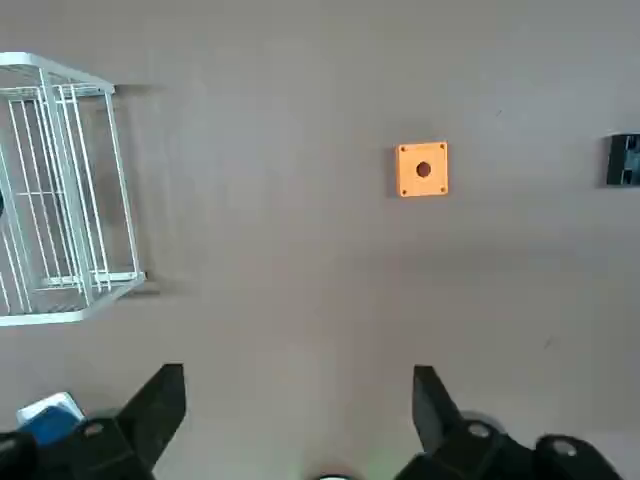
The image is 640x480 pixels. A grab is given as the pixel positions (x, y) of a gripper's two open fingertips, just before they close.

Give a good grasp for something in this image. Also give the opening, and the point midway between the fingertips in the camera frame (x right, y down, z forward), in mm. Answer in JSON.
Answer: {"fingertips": [[415, 198], [418, 140]], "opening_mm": 87, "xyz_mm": [147, -117, 599]}

